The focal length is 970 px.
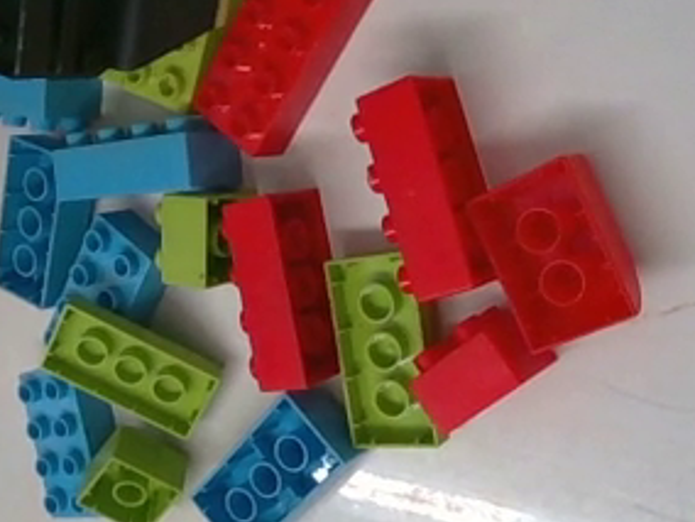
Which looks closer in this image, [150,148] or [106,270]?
[150,148]

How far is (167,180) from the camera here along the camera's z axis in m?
0.325

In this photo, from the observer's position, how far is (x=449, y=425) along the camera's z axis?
288 millimetres

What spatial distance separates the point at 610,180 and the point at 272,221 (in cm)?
10.1

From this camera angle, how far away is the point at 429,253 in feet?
0.930

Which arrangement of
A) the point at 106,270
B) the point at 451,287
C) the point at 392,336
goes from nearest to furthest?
the point at 451,287, the point at 392,336, the point at 106,270

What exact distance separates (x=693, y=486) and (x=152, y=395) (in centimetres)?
18.8

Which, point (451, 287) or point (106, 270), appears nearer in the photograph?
point (451, 287)

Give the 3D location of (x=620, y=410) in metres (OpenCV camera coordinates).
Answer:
(0.080, 0.045, 0.294)

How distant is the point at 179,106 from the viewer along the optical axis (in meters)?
0.334

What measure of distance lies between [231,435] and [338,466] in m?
0.064

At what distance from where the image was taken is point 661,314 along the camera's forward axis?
0.285 meters

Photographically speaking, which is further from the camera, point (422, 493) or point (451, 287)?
point (422, 493)

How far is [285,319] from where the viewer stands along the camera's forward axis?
310mm

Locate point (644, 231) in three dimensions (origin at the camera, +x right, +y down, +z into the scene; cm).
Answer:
(8.4, -0.8, 28.5)

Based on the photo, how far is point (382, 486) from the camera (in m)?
0.336

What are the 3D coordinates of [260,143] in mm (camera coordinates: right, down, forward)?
(-30, -39, 321)

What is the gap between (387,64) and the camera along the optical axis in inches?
12.46

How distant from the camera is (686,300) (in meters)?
0.282

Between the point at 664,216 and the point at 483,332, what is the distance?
60mm

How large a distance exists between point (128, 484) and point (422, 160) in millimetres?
174

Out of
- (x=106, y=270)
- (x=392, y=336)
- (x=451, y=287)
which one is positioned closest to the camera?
(x=451, y=287)

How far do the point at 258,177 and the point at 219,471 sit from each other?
107 mm
